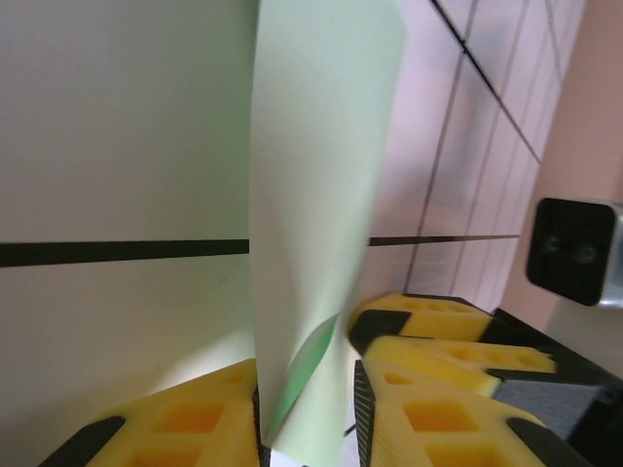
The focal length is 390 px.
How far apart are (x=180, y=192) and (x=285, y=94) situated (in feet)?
0.126

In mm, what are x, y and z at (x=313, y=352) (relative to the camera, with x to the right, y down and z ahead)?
(1, 36, 117)

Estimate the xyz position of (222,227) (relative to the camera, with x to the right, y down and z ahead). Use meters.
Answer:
(-0.021, -0.002, 0.095)

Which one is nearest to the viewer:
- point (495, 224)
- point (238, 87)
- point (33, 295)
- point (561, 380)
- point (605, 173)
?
point (33, 295)

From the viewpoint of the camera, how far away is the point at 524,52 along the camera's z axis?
29.3cm

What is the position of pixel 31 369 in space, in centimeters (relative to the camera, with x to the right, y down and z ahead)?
(-4.9, 2.4, 6.7)

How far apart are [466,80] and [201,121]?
17.6 centimetres

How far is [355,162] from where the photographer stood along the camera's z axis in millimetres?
130

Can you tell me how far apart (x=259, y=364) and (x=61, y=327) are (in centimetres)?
3.9

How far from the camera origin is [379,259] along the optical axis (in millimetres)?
173

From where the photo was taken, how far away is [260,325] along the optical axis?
0.092 meters

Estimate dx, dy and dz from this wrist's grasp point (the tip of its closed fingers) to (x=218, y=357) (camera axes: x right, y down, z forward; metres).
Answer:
(-0.026, -0.001, 0.012)

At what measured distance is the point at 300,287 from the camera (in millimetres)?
110

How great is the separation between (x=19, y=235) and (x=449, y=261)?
252 millimetres

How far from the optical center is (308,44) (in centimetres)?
10.2

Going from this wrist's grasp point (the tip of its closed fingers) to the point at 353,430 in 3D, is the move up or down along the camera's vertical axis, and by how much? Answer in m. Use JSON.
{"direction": "down", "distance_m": 0.068}

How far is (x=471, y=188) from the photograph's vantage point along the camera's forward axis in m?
0.267

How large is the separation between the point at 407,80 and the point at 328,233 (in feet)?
0.247

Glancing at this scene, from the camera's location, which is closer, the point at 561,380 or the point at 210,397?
the point at 210,397

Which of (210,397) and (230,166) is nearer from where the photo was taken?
(210,397)

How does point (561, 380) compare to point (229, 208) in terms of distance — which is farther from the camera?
point (561, 380)

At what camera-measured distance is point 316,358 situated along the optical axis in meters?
0.120

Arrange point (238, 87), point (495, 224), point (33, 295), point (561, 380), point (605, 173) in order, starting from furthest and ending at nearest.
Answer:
point (605, 173) → point (495, 224) → point (561, 380) → point (238, 87) → point (33, 295)

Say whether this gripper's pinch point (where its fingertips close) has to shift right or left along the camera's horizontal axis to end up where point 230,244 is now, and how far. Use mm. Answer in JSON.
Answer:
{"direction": "left", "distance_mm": 22}

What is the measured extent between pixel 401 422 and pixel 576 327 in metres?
0.143

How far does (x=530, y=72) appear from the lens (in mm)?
330

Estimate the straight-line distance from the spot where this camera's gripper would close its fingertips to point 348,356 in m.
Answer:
0.080
